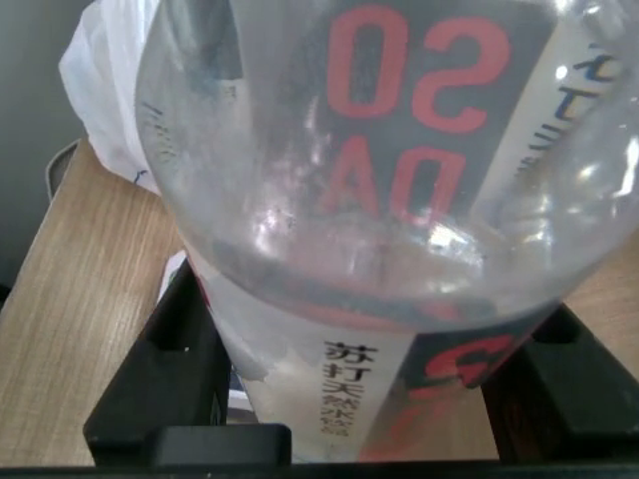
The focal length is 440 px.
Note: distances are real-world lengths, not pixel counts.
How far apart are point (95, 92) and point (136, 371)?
28.0 cm

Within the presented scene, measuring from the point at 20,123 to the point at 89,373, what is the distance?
3.350 feet

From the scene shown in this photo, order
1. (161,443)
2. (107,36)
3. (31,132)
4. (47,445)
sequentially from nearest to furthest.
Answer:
1. (161,443)
2. (47,445)
3. (107,36)
4. (31,132)

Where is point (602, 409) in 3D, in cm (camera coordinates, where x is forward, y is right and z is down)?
(6.7, 4.2, 2.5)

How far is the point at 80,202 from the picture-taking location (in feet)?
0.93

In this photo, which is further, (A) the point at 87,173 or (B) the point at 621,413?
(A) the point at 87,173

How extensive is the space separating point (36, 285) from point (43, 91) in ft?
3.47

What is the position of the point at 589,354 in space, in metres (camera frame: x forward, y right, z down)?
(0.076, 0.046, 0.020)

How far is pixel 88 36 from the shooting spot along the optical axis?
30.2cm

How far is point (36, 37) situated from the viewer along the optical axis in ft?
3.69

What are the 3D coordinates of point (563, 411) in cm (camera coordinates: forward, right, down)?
(6.7, 3.7, 2.6)

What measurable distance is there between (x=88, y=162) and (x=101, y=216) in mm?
42

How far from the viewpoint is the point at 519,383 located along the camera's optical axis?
0.08 m

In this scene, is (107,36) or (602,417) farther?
(107,36)

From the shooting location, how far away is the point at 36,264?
0.26 meters

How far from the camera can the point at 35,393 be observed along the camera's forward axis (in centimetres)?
23.0

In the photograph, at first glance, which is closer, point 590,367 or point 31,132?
point 590,367

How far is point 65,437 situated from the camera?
230mm

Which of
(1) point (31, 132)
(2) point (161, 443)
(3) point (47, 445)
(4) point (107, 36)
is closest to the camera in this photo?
(2) point (161, 443)

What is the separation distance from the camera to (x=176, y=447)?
0.06 m

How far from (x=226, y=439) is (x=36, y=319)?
0.23 metres

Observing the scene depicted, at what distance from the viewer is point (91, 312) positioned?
10.29 inches
